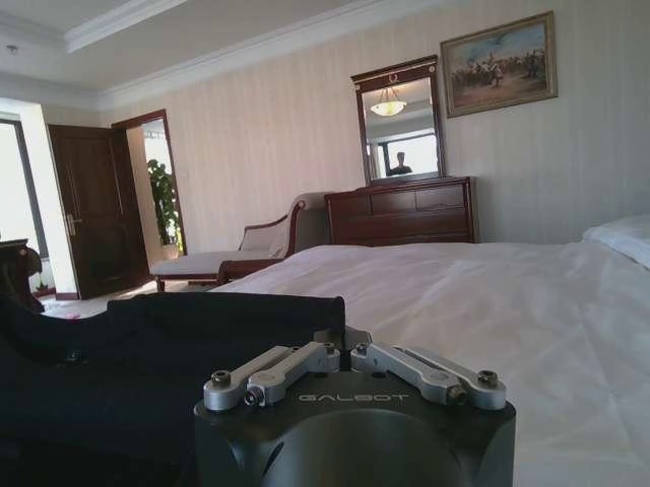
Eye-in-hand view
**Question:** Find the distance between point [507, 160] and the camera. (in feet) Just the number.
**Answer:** 10.3

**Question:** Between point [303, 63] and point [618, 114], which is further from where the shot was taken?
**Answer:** point [303, 63]

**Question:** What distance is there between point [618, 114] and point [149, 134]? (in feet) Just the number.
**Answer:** 15.7

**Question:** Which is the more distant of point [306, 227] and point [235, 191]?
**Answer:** point [235, 191]

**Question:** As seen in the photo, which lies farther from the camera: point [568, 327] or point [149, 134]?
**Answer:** point [149, 134]

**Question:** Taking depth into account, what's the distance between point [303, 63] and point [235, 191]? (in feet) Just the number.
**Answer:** 4.9

